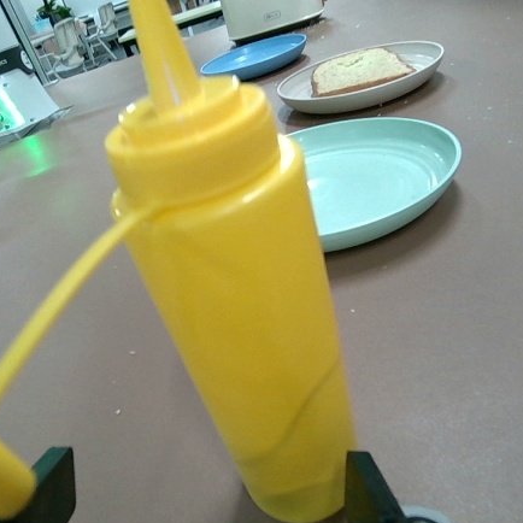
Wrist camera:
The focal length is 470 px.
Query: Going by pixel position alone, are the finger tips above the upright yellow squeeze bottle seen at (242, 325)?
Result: No.
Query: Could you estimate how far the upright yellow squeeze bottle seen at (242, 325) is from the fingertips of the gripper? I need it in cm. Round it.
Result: 8cm away.
